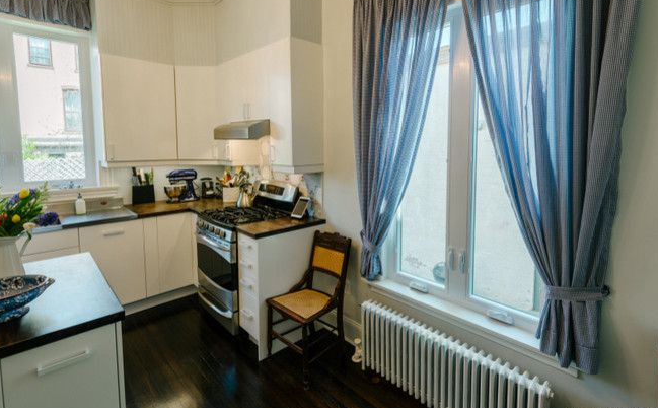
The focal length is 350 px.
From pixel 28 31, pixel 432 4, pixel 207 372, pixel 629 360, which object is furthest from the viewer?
pixel 28 31

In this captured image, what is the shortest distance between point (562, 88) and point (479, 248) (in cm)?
98

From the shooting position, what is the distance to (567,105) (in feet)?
4.59

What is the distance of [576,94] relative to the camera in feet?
4.44

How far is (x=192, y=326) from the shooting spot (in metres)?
3.20

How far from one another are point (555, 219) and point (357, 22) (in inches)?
69.5

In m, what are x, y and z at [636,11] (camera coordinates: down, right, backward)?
(-0.73, 1.16, -1.20)

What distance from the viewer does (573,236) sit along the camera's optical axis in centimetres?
146

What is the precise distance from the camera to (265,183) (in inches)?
132

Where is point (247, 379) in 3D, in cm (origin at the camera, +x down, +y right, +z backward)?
(118, -54, -247)

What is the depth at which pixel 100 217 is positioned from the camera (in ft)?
10.3

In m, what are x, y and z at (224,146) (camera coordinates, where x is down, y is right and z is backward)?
(-0.59, -1.06, -3.62)

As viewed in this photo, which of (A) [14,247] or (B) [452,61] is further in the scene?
(B) [452,61]

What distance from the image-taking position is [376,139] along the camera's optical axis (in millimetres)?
2275

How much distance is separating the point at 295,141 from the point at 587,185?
6.21ft

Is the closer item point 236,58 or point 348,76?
point 348,76

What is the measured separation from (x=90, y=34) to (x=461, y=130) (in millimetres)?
3561

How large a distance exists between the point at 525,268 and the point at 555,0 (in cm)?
130

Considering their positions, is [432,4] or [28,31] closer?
[432,4]

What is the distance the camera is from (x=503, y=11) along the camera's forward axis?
157cm

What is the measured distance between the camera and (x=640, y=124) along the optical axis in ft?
4.26

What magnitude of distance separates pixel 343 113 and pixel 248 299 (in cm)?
159

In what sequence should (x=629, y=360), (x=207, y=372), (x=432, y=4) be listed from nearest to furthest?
(x=629, y=360) < (x=432, y=4) < (x=207, y=372)
